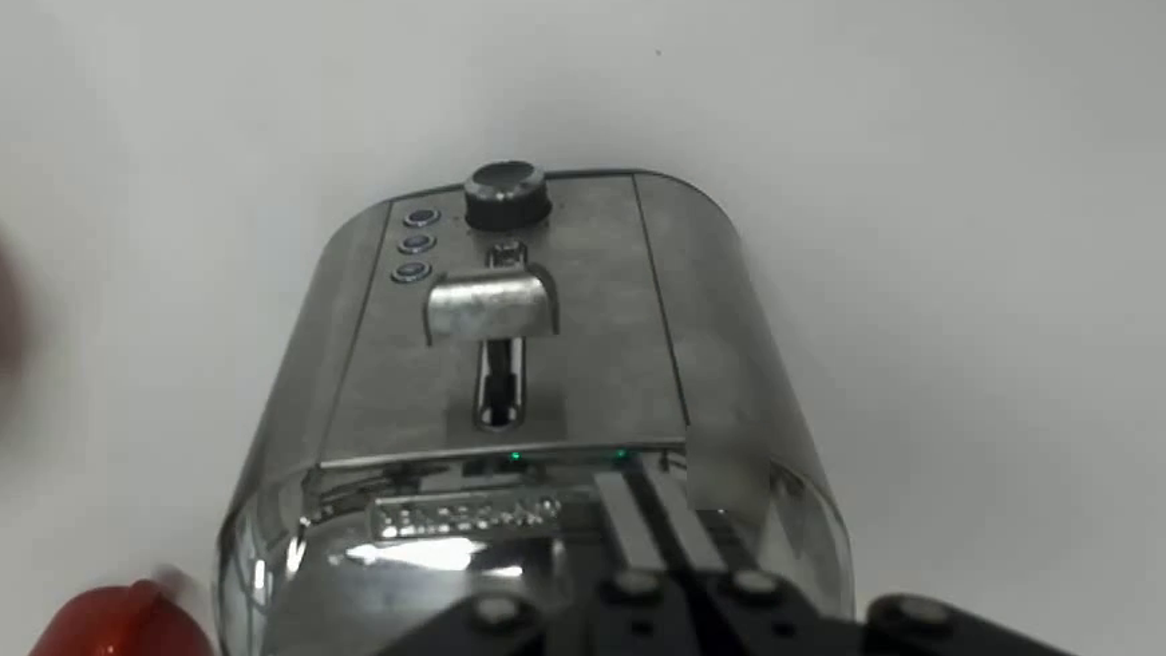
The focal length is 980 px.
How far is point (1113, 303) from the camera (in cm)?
35.0
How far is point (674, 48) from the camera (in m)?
0.322
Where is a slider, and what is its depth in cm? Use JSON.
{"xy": [490, 305], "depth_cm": 22.3}
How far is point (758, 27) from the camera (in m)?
0.316
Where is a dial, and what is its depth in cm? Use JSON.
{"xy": [508, 197], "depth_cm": 28.0}
